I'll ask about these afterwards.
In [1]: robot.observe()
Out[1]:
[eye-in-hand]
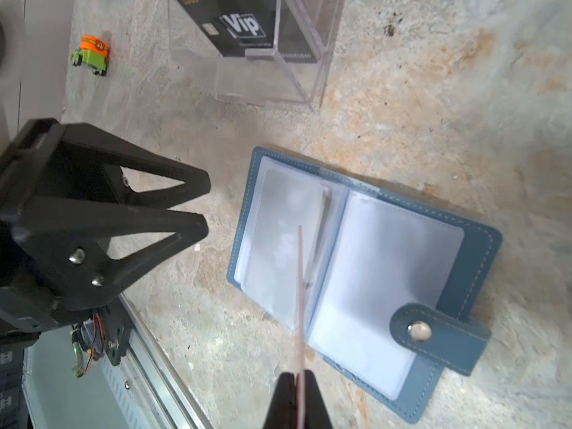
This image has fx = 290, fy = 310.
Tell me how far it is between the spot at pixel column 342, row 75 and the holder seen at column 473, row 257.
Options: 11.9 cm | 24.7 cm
11.9 cm
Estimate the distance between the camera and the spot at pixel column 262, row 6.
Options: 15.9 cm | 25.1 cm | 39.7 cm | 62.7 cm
15.9 cm
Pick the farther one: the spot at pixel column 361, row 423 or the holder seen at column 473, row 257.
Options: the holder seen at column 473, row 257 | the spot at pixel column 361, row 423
the spot at pixel column 361, row 423
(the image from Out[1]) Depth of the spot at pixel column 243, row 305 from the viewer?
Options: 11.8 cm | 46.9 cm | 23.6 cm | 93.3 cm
23.6 cm
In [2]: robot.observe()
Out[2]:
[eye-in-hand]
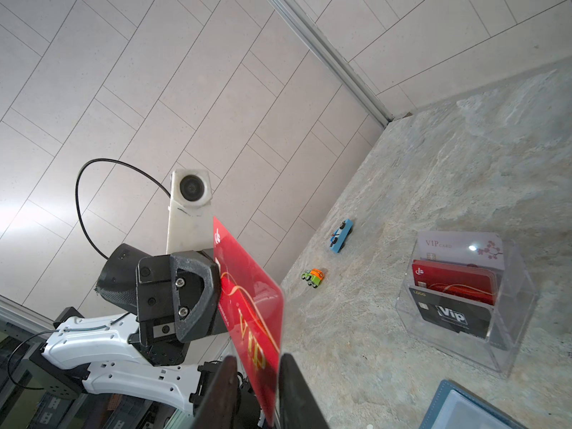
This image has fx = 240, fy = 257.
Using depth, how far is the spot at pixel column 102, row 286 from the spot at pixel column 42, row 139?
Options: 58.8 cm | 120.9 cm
58.8 cm
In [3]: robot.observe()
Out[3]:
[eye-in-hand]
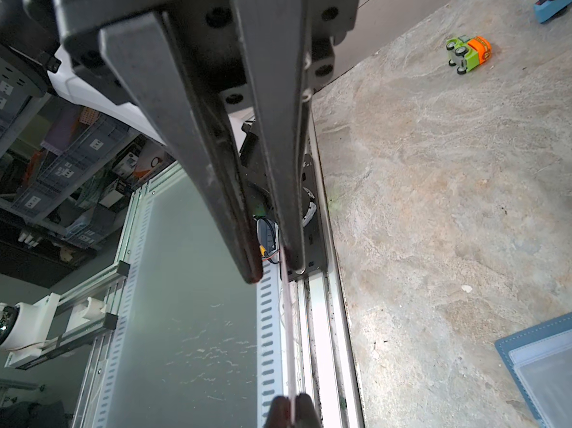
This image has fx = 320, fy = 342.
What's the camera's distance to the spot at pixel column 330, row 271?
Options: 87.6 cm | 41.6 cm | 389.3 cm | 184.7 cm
41.6 cm
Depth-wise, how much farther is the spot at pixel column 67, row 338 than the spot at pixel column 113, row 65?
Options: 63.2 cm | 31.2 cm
63.2 cm
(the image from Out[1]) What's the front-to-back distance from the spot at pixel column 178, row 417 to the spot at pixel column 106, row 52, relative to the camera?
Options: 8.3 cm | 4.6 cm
8.3 cm
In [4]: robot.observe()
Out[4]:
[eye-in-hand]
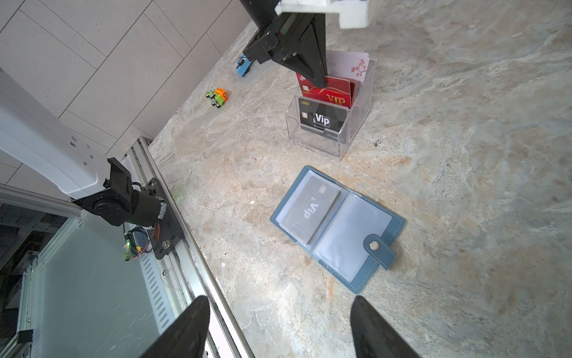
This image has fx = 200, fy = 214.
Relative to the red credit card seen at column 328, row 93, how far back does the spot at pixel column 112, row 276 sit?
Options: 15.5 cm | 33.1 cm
15.5 cm
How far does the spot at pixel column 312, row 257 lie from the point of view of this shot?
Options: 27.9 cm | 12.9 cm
27.9 cm
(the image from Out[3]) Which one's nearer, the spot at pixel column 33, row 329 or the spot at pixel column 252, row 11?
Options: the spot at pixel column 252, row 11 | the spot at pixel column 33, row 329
the spot at pixel column 252, row 11
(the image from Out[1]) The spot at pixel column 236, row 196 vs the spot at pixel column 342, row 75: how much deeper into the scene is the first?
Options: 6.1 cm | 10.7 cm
6.1 cm
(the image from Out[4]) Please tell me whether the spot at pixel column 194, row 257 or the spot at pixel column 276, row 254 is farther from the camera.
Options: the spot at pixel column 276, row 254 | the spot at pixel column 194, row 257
the spot at pixel column 194, row 257
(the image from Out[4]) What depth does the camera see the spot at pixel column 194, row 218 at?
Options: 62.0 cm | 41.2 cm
41.2 cm
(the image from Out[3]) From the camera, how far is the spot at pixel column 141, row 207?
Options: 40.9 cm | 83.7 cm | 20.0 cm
83.7 cm
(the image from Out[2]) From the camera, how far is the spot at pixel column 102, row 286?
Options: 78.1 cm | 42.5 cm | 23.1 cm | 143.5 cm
23.1 cm
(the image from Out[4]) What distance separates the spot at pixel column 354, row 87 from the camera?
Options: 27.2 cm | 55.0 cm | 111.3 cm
27.2 cm
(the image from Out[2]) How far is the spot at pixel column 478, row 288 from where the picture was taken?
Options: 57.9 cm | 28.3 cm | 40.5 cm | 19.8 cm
28.3 cm
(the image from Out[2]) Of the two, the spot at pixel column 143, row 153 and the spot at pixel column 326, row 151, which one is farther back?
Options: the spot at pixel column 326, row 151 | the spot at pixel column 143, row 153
the spot at pixel column 326, row 151
